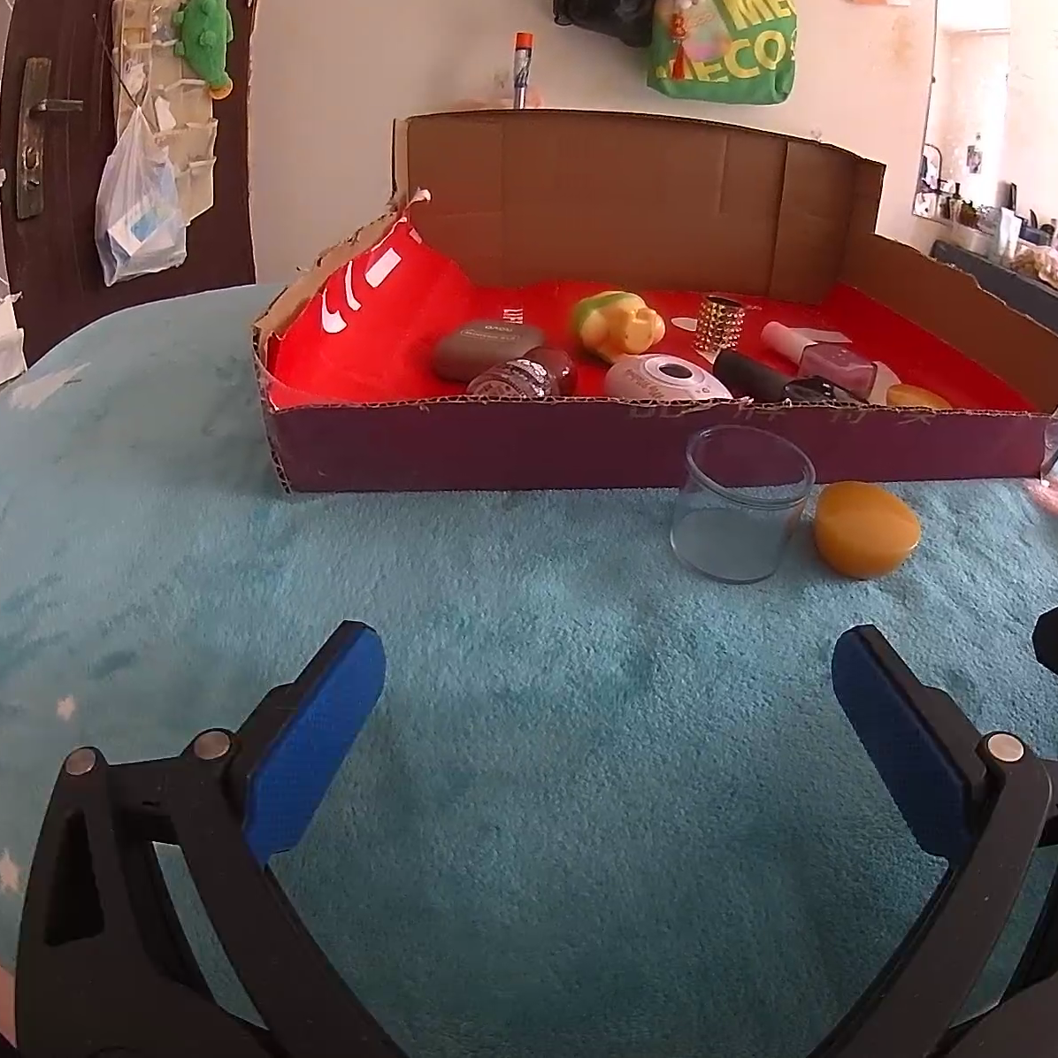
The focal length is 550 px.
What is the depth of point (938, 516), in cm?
19.2
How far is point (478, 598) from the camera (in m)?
0.144
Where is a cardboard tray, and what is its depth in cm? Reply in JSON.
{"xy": [538, 197], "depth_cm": 35.4}
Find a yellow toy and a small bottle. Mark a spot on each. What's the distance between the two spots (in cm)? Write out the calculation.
Yellow toy: at (611, 325), depth ≈ 25.1 cm
Small bottle: at (842, 364), depth ≈ 25.6 cm
Offset across the image ≈ 11.9 cm
Depth offset = 25.6 - 25.1 = 0.5 cm
Total distance = √(offset across the image² + depth offset²) = √(11.9² + 0.5²) = 11.9 cm
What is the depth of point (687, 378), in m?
0.211
